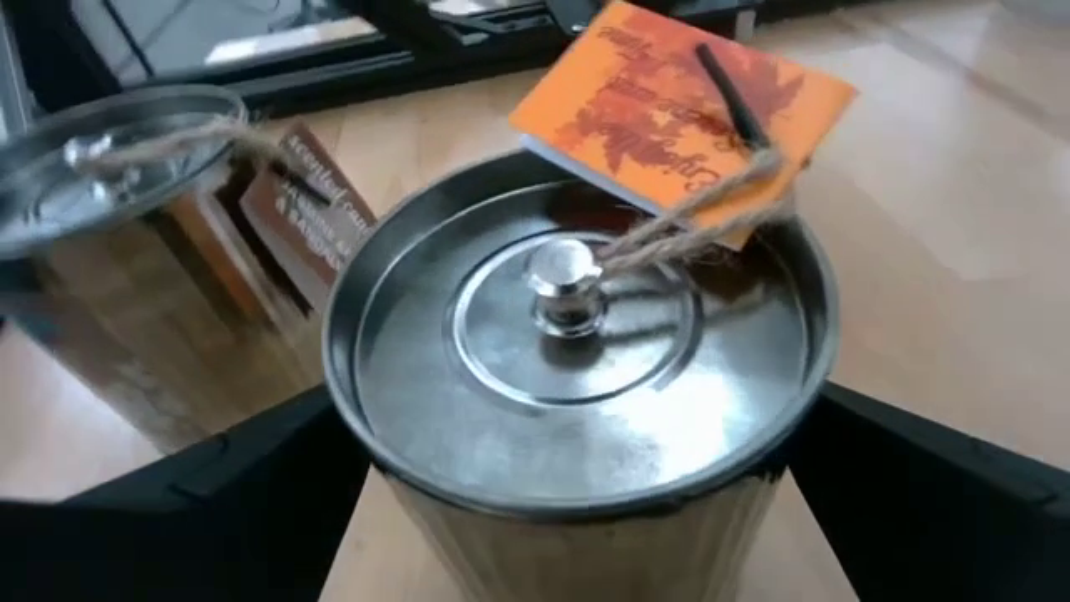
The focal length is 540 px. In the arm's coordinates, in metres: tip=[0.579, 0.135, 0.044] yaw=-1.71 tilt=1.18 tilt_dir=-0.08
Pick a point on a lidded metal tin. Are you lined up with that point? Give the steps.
Lidded metal tin: pixel (569, 368)
Going straight down, the gripper lands at: (585, 390)
Offset right in the image ~ -0.002 m
Offset up in the image ~ -0.012 m, after correcting for the viewing angle (in raw pixels, the point is above the landing spot)
Image right, in the arm's axes = (cos(yaw), sin(yaw)) = (cos(-1.71), sin(-1.71)) = (-0.139, -0.990)
Image up, in the arm's axes = (-sin(yaw), cos(yaw)) = (0.990, -0.139)
Move = offset right * image right + offset up * image up = -0.002 * (-0.139, -0.990) + (-0.012) * (0.990, -0.139) = (-0.012, 0.004) m
Goal = tip + move = (0.579, 0.135) + (-0.012, 0.004) = (0.567, 0.139) m
Distance to move = sqrt((-0.012)**2 + 0.004**2) = 0.013 m
Lined up (within 0.02 m)? 0.013 < 0.02, so yes
